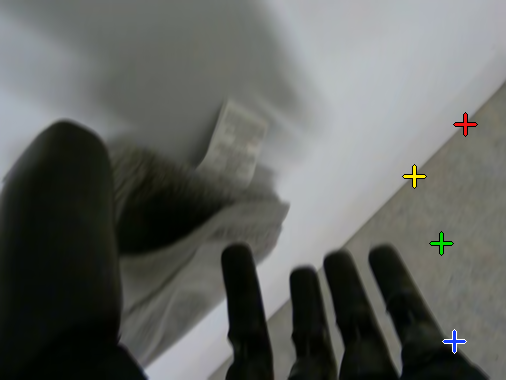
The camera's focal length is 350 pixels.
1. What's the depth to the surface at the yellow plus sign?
22.9 in
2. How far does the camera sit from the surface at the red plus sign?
21.9 in
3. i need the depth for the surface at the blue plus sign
20.4 in
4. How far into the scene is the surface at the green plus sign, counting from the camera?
21.6 in
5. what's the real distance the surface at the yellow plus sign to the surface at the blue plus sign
10.1 in
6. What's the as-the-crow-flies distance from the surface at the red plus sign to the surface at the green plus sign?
7.7 in
